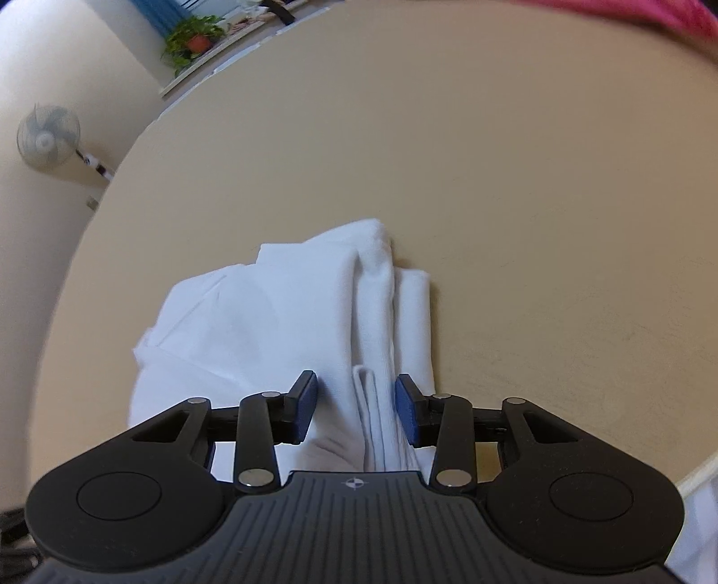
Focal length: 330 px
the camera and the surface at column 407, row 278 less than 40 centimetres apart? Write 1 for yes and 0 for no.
1

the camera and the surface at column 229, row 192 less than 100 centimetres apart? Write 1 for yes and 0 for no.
1

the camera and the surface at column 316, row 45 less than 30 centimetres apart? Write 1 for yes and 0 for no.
0

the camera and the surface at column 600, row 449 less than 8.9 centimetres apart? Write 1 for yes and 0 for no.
1

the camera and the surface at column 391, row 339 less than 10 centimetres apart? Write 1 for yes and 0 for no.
0

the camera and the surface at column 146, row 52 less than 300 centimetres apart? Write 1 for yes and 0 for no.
1

